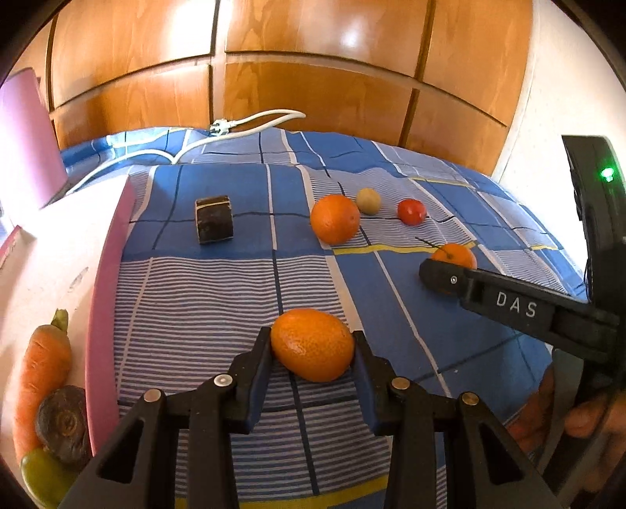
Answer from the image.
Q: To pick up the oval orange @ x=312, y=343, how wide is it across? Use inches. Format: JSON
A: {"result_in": 1.6}
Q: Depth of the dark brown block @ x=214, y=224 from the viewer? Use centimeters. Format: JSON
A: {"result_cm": 15.5}
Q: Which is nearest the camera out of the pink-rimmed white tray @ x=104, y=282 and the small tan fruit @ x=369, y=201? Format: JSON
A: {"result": "pink-rimmed white tray"}
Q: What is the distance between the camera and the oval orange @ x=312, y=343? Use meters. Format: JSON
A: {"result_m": 0.098}
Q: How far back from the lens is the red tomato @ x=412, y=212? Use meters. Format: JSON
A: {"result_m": 0.219}
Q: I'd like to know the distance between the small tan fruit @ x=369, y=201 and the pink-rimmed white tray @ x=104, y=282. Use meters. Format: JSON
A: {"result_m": 0.226}
